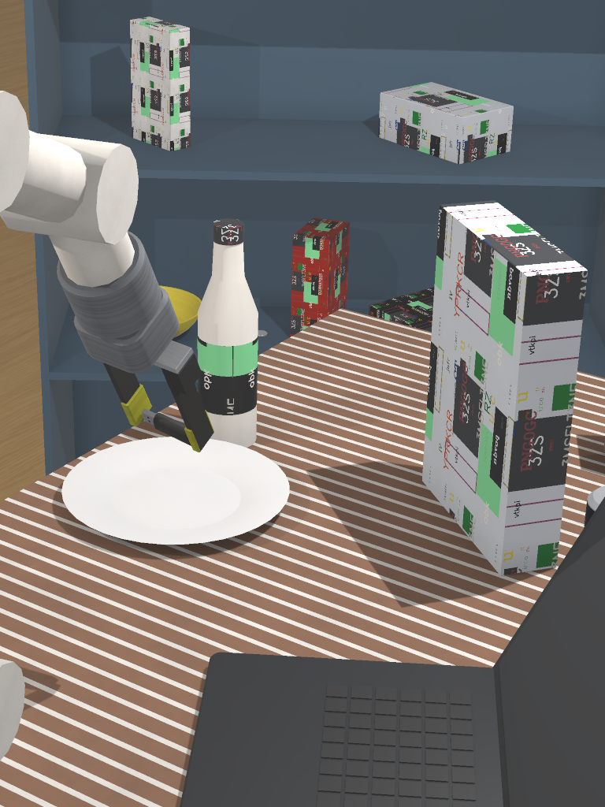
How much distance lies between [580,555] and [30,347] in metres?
2.32

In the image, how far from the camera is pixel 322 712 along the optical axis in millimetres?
1256

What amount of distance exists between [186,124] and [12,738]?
1.57 meters

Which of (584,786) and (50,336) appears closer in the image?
(584,786)

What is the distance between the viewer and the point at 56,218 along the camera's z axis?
1034 millimetres

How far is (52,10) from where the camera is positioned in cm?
247.3

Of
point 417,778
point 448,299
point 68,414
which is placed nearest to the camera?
point 417,778

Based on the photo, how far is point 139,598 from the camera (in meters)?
1.42

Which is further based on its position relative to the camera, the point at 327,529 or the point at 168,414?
the point at 168,414

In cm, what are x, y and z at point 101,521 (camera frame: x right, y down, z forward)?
(-18.4, 10.7, 151.1)

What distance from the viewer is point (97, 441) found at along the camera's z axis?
2864mm

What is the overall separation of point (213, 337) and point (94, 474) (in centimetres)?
17.7

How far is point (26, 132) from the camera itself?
902mm

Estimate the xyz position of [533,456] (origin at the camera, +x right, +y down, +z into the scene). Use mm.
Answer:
(198, 46, 1422)

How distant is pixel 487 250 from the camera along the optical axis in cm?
141.4

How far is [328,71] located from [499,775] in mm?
1611

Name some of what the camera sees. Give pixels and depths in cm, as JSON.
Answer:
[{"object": "plate", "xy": [175, 491], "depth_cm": 158.4}, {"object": "bottle", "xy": [228, 340], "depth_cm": 162.1}]

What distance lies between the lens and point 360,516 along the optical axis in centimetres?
155.7
